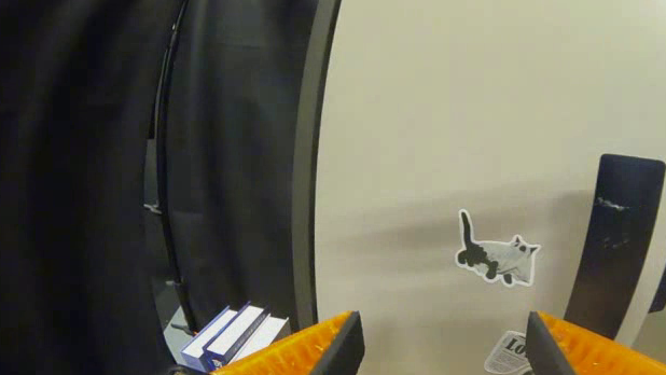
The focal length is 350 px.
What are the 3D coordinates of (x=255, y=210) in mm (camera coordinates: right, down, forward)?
(-164, 55, 714)

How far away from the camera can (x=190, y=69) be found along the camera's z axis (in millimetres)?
647

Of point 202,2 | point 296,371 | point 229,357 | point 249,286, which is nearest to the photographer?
point 296,371

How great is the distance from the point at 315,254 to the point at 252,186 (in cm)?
44.9

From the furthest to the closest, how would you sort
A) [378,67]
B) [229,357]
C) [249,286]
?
[249,286] > [229,357] > [378,67]

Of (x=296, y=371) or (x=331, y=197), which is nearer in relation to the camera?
(x=296, y=371)

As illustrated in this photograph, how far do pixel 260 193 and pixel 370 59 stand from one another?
0.52 metres

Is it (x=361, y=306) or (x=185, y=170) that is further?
(x=185, y=170)

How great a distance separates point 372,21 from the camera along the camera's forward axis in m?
0.23

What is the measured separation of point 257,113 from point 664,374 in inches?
27.86

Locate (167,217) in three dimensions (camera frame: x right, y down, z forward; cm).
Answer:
(-37.6, 7.6, 70.4)

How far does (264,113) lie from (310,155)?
1.440ft

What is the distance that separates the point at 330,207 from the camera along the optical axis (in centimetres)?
26.8

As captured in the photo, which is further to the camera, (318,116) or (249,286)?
(249,286)

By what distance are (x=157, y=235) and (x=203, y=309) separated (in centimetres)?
22.0

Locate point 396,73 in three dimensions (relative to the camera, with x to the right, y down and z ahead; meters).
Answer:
(0.039, -0.087, 0.218)

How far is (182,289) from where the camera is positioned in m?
0.74

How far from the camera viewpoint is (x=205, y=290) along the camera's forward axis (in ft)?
2.43

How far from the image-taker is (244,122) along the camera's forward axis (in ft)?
2.23

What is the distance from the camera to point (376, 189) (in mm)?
238

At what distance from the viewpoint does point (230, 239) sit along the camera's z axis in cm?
73.2

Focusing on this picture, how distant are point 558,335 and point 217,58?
74.1cm

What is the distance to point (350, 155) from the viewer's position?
250mm
